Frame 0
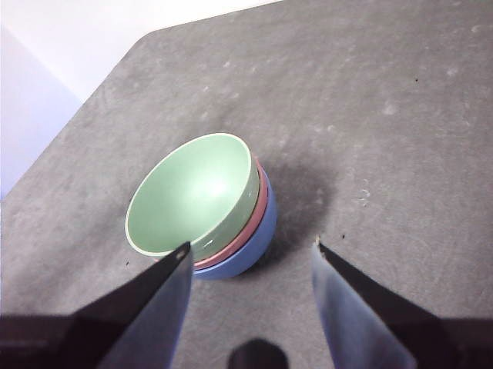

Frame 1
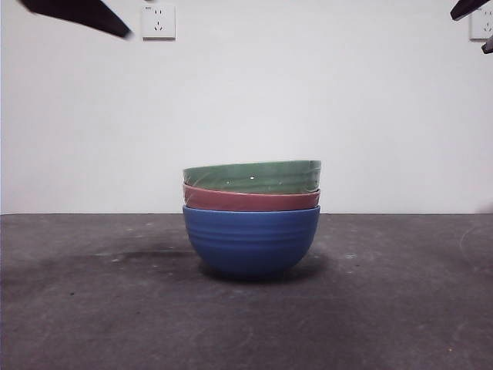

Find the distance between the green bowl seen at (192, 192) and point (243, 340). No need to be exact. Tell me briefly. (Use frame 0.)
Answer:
Somewhere around 178 millimetres.
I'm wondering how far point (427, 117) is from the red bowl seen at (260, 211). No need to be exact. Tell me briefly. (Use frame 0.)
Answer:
Straight line: 235 millimetres.
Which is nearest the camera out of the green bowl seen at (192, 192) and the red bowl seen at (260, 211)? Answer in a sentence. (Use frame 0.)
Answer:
The closer one is the red bowl.
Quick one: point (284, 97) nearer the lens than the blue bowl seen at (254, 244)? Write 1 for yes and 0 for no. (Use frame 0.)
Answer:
0
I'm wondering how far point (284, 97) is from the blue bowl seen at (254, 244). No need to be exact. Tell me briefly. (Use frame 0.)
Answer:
Around 291 millimetres, point to point.
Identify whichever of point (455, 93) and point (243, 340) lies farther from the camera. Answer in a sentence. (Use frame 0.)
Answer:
It's point (455, 93).
